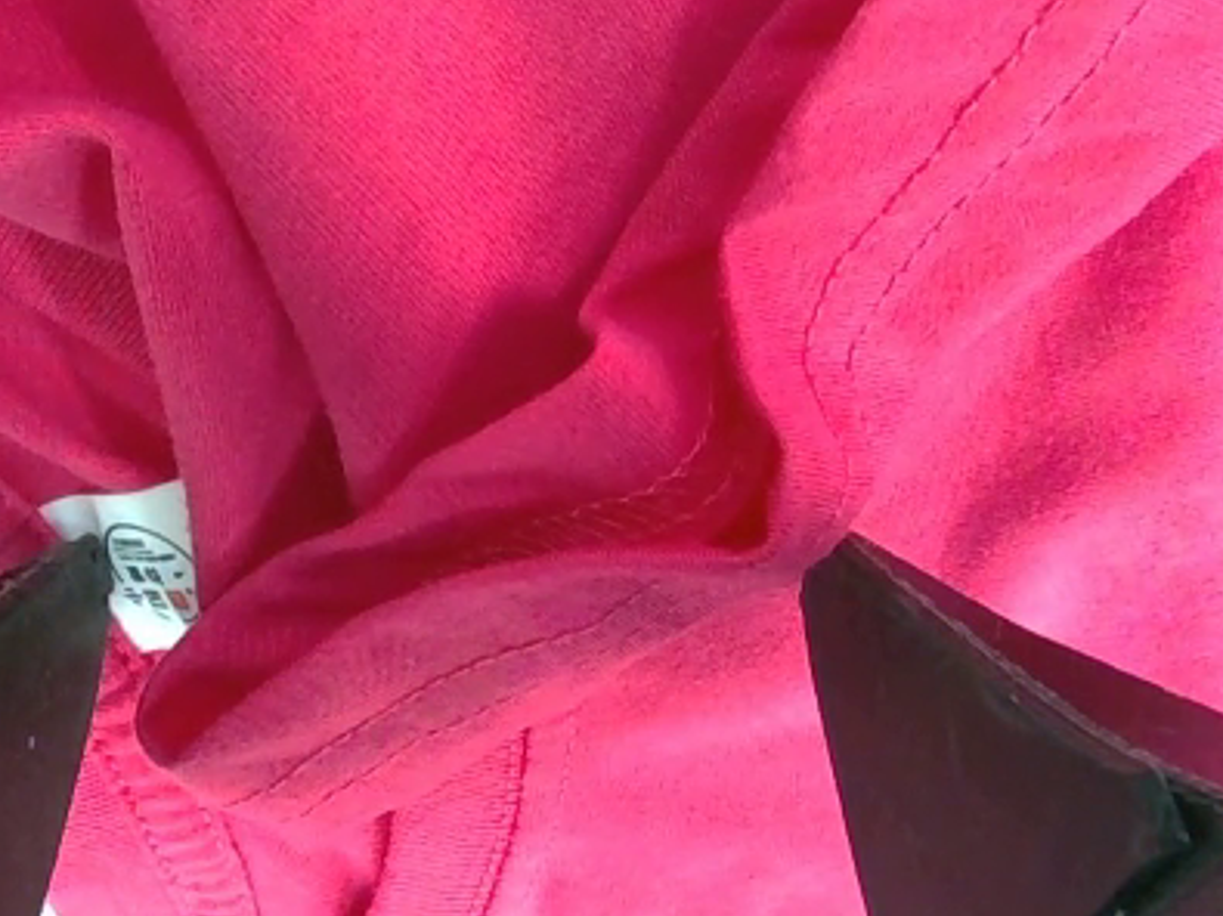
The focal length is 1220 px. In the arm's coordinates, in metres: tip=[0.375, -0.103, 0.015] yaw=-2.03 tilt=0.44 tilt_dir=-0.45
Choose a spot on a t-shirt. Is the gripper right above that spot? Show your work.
T-shirt: at (592, 143)
Spot straight below the gripper: (449, 564)
Gap right in the picture ≈ 0.014 m
Gap up in the picture ≈ 0.053 m
Picture right, in the arm's axes = (cos(yaw), sin(yaw)) = (cos(-2.03), sin(-2.03)) = (-0.443, -0.896)
Picture up, in the arm's axes = (-sin(yaw), cos(yaw)) = (0.896, -0.443)
Move = gap right × picture right + gap up × picture up = 0.014 × (-0.443, -0.896) + 0.053 × (0.896, -0.443) = (0.041, -0.036) m
Goal = tip + move = (0.375, -0.103) + (0.041, -0.036) = (0.416, -0.139) m
Distance to move = √(0.041² + (-0.036)²) = 0.055 m
Lined up (within 0.02 m)? 0.055 ≥ 0.02, so no
